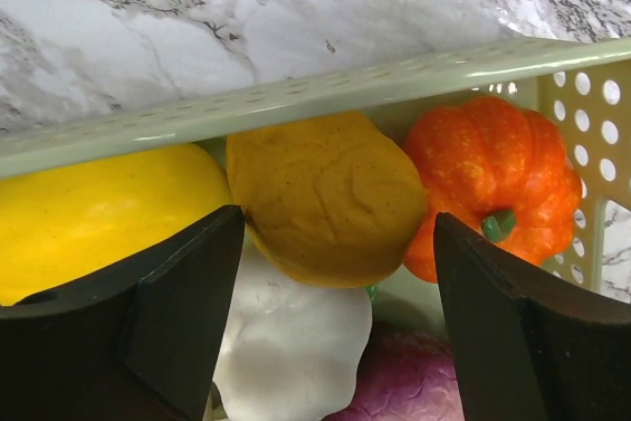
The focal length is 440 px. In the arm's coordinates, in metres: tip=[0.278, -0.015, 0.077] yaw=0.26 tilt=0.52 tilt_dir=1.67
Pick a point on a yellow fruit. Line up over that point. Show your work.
Yellow fruit: pixel (330, 193)
Spot straight below the gripper: (335, 223)
Error right in the image ≈ -0.002 m
Error up in the image ≈ 0.016 m
Image right, in the arm's axes = (cos(yaw), sin(yaw)) = (cos(0.26), sin(0.26)) = (0.966, 0.257)
Image up, in the arm's axes = (-sin(yaw), cos(yaw)) = (-0.257, 0.966)
Move = error right × image right + error up × image up = -0.002 × (0.966, 0.257) + 0.016 × (-0.257, 0.966) = (-0.006, 0.015) m
Target = tip + move = (0.278, -0.015) + (-0.006, 0.015) = (0.272, 0.000) m
Distance to move = √((-0.006)² + 0.015²) = 0.016 m
Lined up to begin with (within 0.02 m)? 0.016 < 0.02, so yes
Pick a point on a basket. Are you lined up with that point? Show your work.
Basket: pixel (624, 98)
Spot straight below the gripper: (335, 223)
Error right in the image ≈ 0.096 m
Error up in the image ≈ 0.041 m
Image right, in the arm's axes = (cos(yaw), sin(yaw)) = (cos(0.26), sin(0.26)) = (0.966, 0.257)
Image up, in the arm's axes = (-sin(yaw), cos(yaw)) = (-0.257, 0.966)
Move = error right × image right + error up × image up = 0.096 × (0.966, 0.257) + 0.041 × (-0.257, 0.966) = (0.082, 0.064) m
Target = tip + move = (0.278, -0.015) + (0.082, 0.064) = (0.360, 0.049) m
Distance to move = √(0.082² + 0.064²) = 0.104 m
Lined up (within 0.02 m)? 0.104 ≥ 0.02, so no
